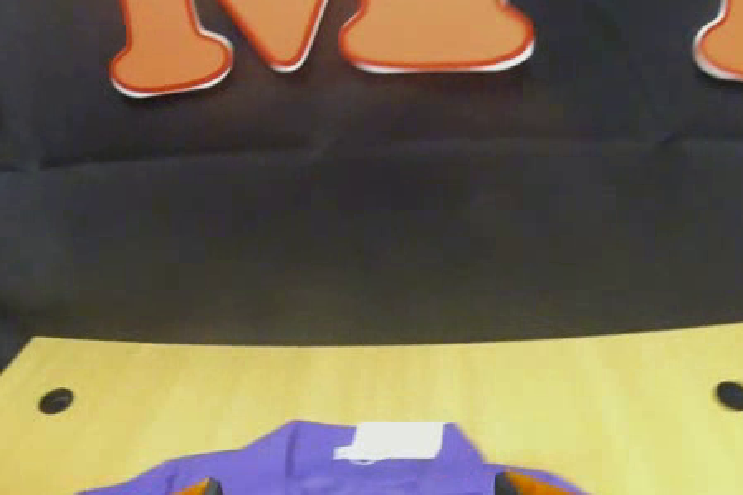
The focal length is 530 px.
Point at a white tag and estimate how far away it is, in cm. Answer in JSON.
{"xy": [384, 442], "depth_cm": 50.8}
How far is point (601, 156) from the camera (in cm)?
44.7
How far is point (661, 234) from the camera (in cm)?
50.3
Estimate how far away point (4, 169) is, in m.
0.52
